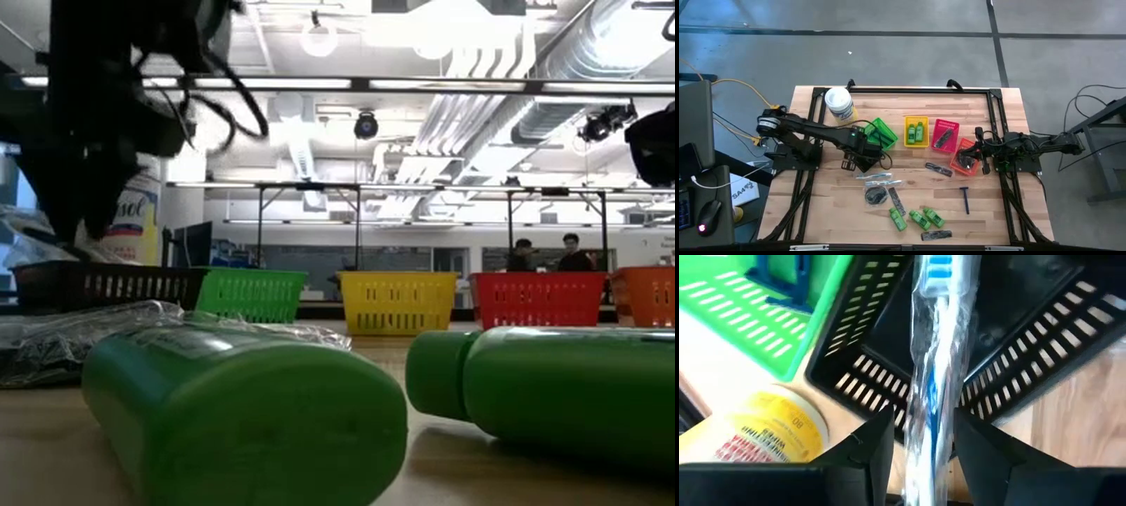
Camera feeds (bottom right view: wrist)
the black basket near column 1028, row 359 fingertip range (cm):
6.8
